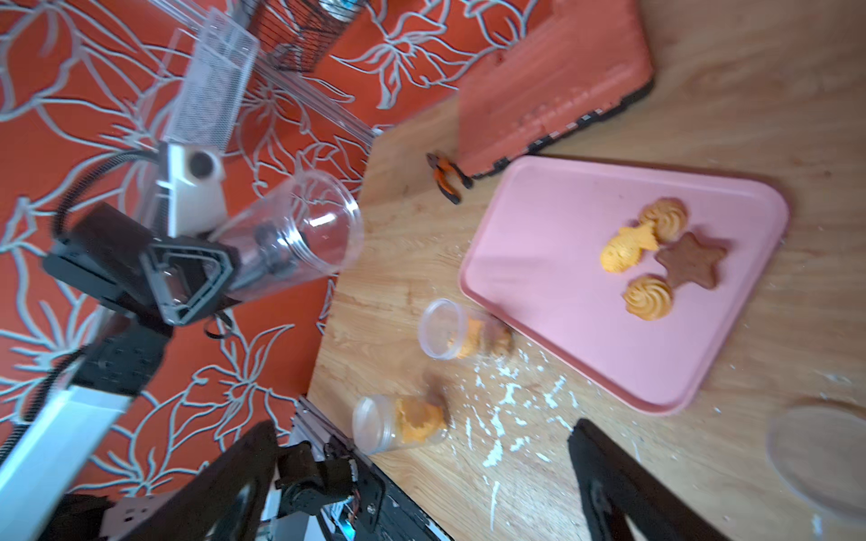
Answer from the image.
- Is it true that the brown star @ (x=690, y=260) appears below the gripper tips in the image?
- No
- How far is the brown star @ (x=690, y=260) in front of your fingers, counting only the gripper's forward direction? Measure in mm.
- Around 191 millimeters
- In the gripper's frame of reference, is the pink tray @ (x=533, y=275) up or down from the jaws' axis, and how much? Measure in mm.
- Down: 107 millimeters
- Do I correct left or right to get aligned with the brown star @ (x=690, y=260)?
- Right
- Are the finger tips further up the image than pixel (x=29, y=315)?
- No
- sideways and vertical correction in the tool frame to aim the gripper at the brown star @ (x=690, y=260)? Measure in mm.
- Right: 244 millimeters; down: 34 millimeters
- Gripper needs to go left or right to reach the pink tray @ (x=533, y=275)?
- Right
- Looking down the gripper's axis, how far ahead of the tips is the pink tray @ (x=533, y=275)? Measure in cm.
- Around 29.8 centimeters
